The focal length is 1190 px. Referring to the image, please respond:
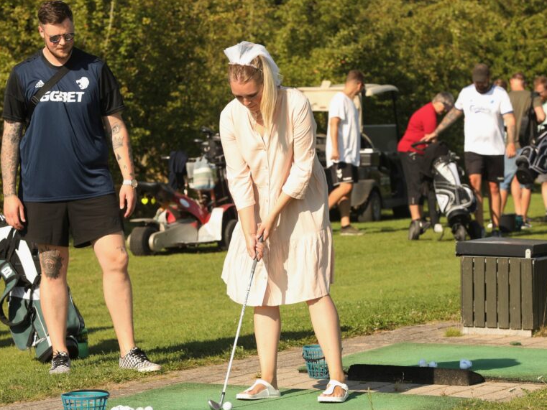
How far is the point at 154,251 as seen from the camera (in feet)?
57.4

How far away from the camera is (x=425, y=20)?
37018 millimetres

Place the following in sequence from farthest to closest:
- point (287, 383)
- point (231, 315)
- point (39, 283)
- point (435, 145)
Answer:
point (435, 145) > point (231, 315) > point (39, 283) > point (287, 383)

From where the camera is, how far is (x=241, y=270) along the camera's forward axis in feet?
22.1

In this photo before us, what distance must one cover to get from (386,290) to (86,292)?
11.3 feet

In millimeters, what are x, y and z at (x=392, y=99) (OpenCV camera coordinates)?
(2949, -2627, 29579)

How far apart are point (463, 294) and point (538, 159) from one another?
31.8 feet

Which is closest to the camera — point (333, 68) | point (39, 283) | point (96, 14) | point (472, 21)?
point (39, 283)

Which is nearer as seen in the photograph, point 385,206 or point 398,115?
point 385,206

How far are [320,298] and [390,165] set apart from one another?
17.9 metres

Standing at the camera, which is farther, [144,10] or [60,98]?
[144,10]

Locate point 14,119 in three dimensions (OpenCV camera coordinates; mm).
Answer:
(-1772, -584, 8162)

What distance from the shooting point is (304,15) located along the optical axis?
3339 cm

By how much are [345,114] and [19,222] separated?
973 centimetres

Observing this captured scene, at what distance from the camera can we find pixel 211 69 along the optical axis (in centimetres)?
2898

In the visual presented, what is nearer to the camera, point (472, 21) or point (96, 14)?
point (96, 14)

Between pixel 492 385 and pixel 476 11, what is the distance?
104 feet

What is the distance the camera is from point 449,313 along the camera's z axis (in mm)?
10483

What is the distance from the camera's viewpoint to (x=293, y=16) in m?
33.2

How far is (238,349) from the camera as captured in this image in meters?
8.88

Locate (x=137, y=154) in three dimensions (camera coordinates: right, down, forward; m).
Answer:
(-2.99, -1.11, 26.24)

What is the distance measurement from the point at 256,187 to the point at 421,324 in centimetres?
381

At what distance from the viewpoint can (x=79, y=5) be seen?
75.6 ft
